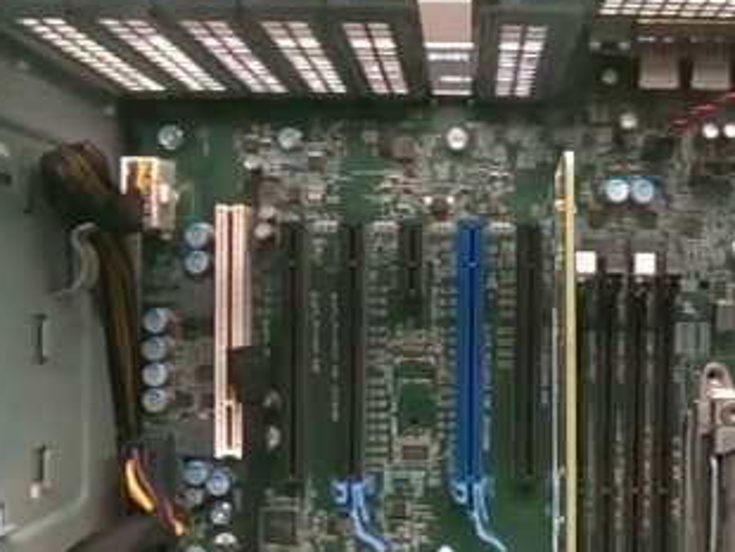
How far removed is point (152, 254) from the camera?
0.343 meters

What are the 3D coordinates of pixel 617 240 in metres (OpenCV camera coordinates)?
(0.089, -0.013, 0.324)

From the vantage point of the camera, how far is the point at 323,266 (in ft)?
1.104

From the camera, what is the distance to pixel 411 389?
33.2 cm

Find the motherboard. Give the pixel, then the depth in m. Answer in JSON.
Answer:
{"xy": [399, 453], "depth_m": 0.332}

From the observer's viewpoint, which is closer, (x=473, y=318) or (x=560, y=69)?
(x=560, y=69)

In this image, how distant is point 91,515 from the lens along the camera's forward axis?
0.317 m

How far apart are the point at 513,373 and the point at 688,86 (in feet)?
0.387

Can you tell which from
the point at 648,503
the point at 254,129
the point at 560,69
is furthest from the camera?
the point at 254,129

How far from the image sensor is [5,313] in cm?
26.7

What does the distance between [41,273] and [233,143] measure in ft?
0.278

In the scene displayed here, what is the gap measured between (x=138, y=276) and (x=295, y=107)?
80 millimetres

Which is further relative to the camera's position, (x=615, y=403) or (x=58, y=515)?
(x=615, y=403)

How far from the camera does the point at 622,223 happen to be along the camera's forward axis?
32.4 cm

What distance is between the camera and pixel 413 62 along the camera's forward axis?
28.2 centimetres

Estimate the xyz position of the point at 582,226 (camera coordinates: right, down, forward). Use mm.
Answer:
(76, -18, 326)

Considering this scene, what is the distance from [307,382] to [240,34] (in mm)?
127

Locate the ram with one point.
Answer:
(570,356)

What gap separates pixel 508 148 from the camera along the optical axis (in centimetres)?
33.0
